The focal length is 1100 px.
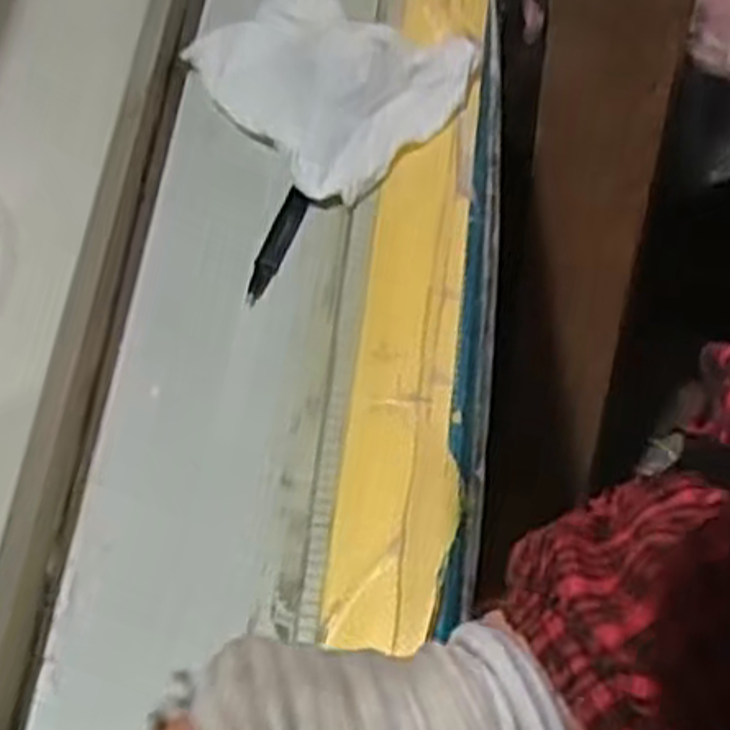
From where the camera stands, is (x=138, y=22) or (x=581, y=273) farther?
(x=581, y=273)

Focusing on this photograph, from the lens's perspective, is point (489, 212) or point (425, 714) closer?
point (425, 714)

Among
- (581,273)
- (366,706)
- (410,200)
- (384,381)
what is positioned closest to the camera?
(366,706)

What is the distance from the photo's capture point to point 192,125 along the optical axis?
52.0 centimetres

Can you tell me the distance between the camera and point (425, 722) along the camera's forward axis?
279mm

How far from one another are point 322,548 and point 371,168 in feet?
0.57

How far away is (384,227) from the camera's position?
0.48 meters

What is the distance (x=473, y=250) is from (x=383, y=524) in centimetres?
13.0

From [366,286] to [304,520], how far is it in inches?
4.24

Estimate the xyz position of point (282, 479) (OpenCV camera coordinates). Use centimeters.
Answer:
(-3.2, 4.4, 42.4)

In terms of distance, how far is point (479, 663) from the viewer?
29.2cm

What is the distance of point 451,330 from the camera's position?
446 mm

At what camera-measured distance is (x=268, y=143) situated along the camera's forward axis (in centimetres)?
49.6

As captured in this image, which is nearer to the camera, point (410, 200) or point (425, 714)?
point (425, 714)

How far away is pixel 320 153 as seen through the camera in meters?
0.49

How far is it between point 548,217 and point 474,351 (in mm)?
340

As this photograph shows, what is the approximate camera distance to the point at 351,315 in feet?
1.50

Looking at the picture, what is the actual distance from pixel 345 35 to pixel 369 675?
0.31 m

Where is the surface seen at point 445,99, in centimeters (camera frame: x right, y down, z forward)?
(3.6, -12.0, 49.9)

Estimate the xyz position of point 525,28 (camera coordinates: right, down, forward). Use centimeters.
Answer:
(9.8, -20.5, 67.5)

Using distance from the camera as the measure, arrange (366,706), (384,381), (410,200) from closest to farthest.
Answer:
(366,706)
(384,381)
(410,200)

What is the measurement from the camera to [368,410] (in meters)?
0.43

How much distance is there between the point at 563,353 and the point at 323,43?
16.60 inches
